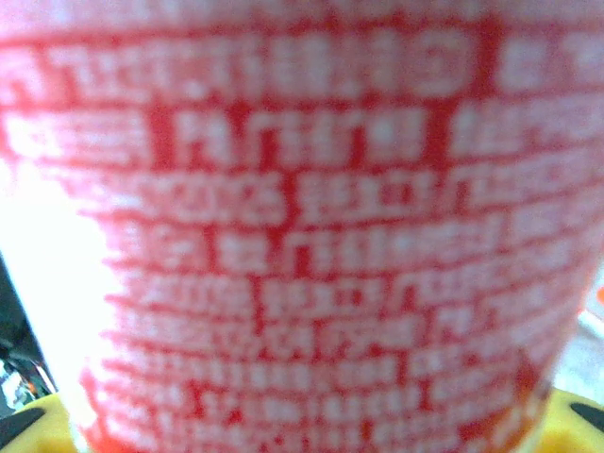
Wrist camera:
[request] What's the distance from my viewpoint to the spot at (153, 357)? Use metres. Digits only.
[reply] 0.05
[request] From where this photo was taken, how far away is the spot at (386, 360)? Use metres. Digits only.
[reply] 0.05
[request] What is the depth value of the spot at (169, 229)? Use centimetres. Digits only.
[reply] 4
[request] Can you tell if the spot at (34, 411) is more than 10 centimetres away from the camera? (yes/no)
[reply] no
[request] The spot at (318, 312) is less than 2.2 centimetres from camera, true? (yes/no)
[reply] no
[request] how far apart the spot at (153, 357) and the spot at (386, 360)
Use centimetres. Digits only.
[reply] 3
